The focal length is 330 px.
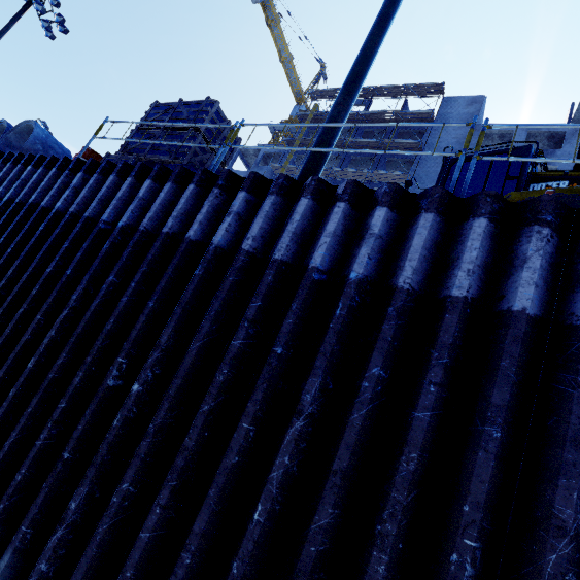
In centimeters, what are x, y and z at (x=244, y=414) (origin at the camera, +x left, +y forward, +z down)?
(45, 324, 124)

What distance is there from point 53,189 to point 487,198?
7565 millimetres

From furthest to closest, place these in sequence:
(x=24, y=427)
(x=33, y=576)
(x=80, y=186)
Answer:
(x=80, y=186) > (x=24, y=427) > (x=33, y=576)

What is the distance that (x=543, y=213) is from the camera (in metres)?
3.06

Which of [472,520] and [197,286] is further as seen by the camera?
[197,286]

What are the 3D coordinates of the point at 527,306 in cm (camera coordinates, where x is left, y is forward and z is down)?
(-202, 276, 14)

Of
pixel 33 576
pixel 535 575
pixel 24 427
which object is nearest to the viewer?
pixel 535 575

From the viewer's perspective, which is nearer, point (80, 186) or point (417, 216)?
point (417, 216)

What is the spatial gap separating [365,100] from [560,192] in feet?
135

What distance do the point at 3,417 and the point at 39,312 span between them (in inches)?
60.4

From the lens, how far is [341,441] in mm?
2816

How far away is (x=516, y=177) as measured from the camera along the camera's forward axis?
22.7 ft

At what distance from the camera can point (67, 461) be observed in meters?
3.78

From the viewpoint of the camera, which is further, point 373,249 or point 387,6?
point 387,6

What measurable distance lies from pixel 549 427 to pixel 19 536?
5.31m

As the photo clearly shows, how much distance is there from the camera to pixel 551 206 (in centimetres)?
307

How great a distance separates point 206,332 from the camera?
3853 millimetres

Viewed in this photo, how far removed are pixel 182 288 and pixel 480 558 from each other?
13.3ft

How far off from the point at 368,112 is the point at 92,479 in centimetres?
4093

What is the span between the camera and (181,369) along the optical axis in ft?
12.3

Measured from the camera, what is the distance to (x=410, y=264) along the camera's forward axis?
3.31 meters

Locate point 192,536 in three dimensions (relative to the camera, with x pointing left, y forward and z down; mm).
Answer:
(885, 2906, 2232)

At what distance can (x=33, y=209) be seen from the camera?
6797 millimetres
